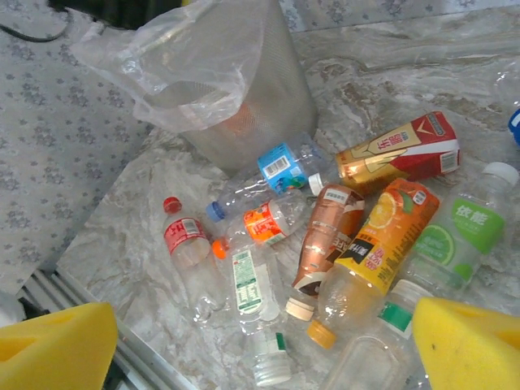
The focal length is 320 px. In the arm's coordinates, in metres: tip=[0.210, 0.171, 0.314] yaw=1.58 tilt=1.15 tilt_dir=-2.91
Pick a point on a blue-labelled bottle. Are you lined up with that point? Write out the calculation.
Blue-labelled bottle: at (280, 166)
Where the gripper would land if lowered straight down: below the image
Offset right in the image: about -0.077 m
Offset up in the image: about 0.272 m
Image right, in the arm's axes = (cos(yaw), sin(yaw)) = (cos(1.58), sin(1.58)) = (-0.009, 1.000)
Image up, in the arm's axes = (-sin(yaw), cos(yaw)) = (-1.000, -0.009)
Move = offset right * image right + offset up * image up = -0.077 * (-0.009, 1.000) + 0.272 * (-1.000, -0.009) = (-0.271, -0.079) m
New position = tip + move = (0.210, 0.171) + (-0.271, -0.079) = (-0.061, 0.092) m
Distance to move = sqrt((-0.271)^2 + (-0.079)^2) = 0.282 m
Lined up (within 0.02 m)? 0.282 >= 0.02, so no
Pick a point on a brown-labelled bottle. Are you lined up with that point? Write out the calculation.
Brown-labelled bottle: at (325, 244)
Where the gripper would land if lowered straight down: below the image
Offset right in the image: about -0.038 m
Offset up in the image: about 0.150 m
Image right, in the arm's axes = (cos(yaw), sin(yaw)) = (cos(1.58), sin(1.58)) = (-0.009, 1.000)
Image up, in the arm's axes = (-sin(yaw), cos(yaw)) = (-1.000, -0.009)
Move = offset right * image right + offset up * image up = -0.038 * (-0.009, 1.000) + 0.150 * (-1.000, -0.009) = (-0.150, -0.039) m
New position = tip + move = (0.210, 0.171) + (-0.150, -0.039) = (0.060, 0.132) m
Distance to move = sqrt((-0.150)^2 + (-0.039)^2) = 0.155 m
Lined up (within 0.02 m)? 0.155 >= 0.02, so no
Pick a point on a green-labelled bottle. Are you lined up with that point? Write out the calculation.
Green-labelled bottle: at (467, 231)
Where the gripper would land if lowered straight down: below the image
Offset right in the image: about 0.103 m
Offset up in the image: about 0.125 m
Image right, in the arm's axes = (cos(yaw), sin(yaw)) = (cos(1.58), sin(1.58)) = (-0.009, 1.000)
Image up, in the arm's axes = (-sin(yaw), cos(yaw)) = (-1.000, -0.009)
Move = offset right * image right + offset up * image up = 0.103 * (-0.009, 1.000) + 0.125 * (-1.000, -0.009) = (-0.126, 0.102) m
New position = tip + move = (0.210, 0.171) + (-0.126, 0.102) = (0.084, 0.273) m
Distance to move = sqrt((-0.126)^2 + 0.102^2) = 0.162 m
Lined up (within 0.02 m)? 0.162 >= 0.02, so no
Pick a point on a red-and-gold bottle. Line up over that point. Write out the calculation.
Red-and-gold bottle: at (398, 149)
Where the gripper would land if lowered straight down: below the image
Offset right in the image: about 0.072 m
Offset up in the image: about 0.240 m
Image right, in the arm's axes = (cos(yaw), sin(yaw)) = (cos(1.58), sin(1.58)) = (-0.009, 1.000)
Image up, in the arm's axes = (-sin(yaw), cos(yaw)) = (-1.000, -0.009)
Move = offset right * image right + offset up * image up = 0.072 * (-0.009, 1.000) + 0.240 * (-1.000, -0.009) = (-0.241, 0.070) m
New position = tip + move = (0.210, 0.171) + (-0.241, 0.070) = (-0.031, 0.241) m
Distance to move = sqrt((-0.241)^2 + 0.070^2) = 0.251 m
Lined up to begin with (within 0.02 m)? 0.251 >= 0.02, so no
